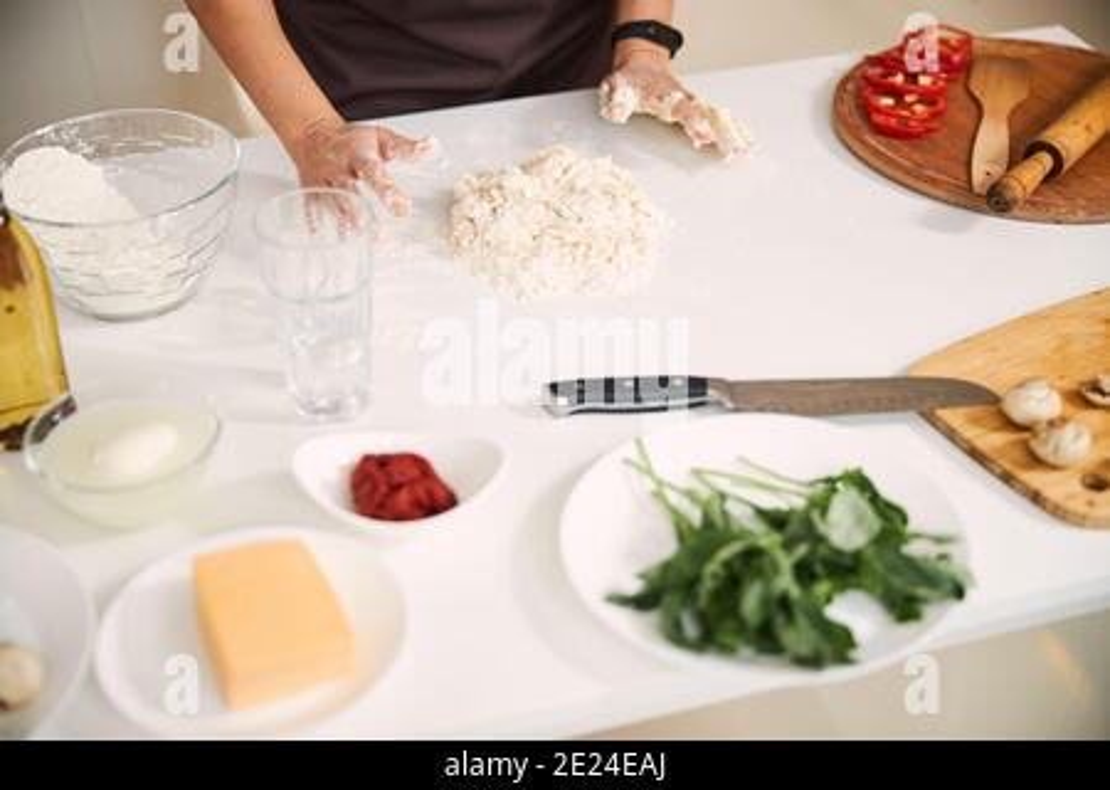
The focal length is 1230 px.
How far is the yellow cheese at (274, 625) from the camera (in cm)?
82.6
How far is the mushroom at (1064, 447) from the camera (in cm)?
100.2
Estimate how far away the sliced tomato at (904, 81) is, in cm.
150.4
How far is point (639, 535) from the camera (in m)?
0.967
